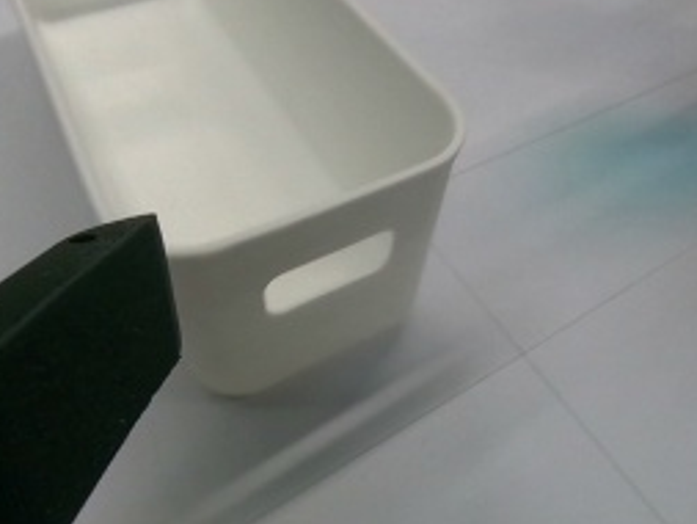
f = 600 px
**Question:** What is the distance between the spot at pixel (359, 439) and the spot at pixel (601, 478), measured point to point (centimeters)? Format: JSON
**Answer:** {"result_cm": 8.7}

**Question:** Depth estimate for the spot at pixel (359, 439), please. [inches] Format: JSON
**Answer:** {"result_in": 8.2}

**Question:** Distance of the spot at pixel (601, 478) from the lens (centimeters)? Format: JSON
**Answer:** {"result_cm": 19.8}

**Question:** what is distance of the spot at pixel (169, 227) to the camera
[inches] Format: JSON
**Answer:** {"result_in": 10.4}

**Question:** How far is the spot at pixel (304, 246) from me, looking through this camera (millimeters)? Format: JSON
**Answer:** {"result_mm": 156}

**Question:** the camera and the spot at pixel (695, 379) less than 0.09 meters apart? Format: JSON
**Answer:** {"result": false}

